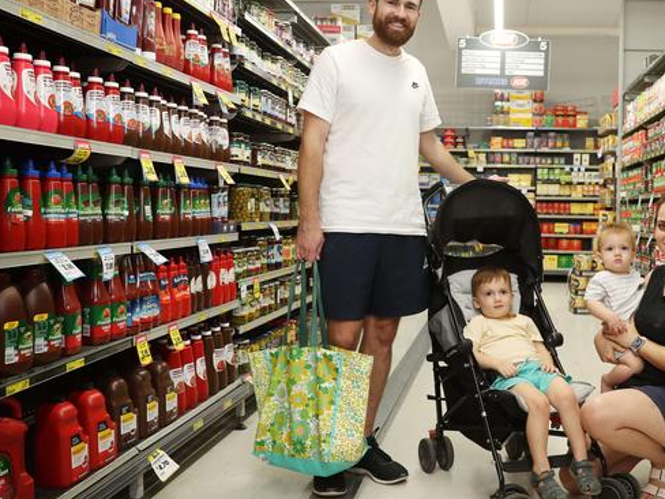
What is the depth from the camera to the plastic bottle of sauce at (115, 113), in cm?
243.4
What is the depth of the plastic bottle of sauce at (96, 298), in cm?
236.5
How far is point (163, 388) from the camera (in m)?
2.746
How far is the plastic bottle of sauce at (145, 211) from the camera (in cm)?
269.9
